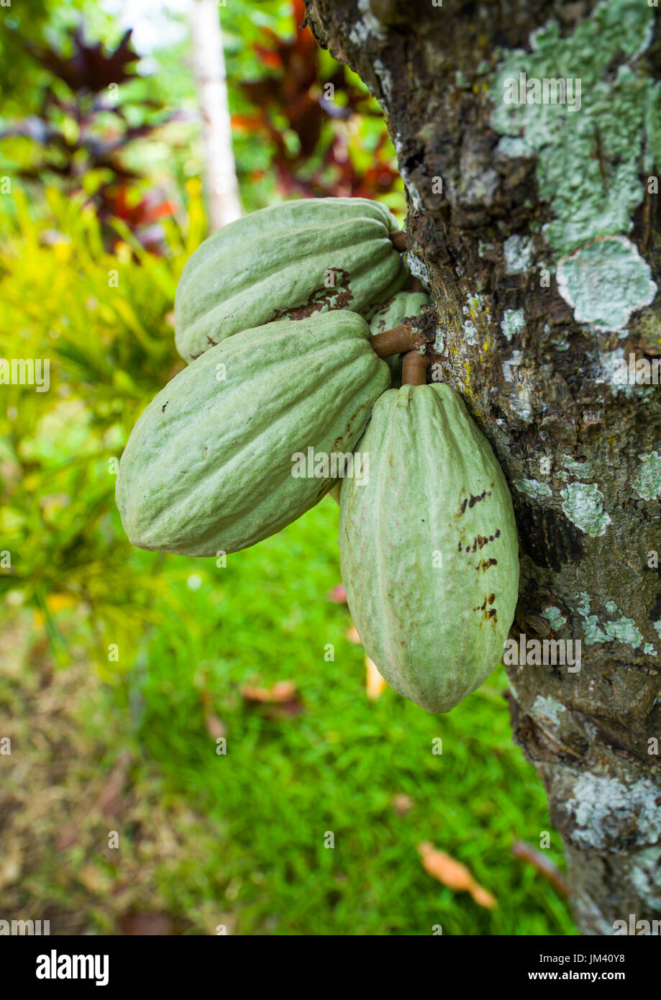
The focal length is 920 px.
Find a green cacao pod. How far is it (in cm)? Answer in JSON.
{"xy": [429, 546], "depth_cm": 52.8}
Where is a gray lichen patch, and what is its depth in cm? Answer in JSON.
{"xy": [606, 282], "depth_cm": 48.1}
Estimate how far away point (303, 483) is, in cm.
55.7
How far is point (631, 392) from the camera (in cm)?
49.7
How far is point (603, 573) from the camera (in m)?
0.56
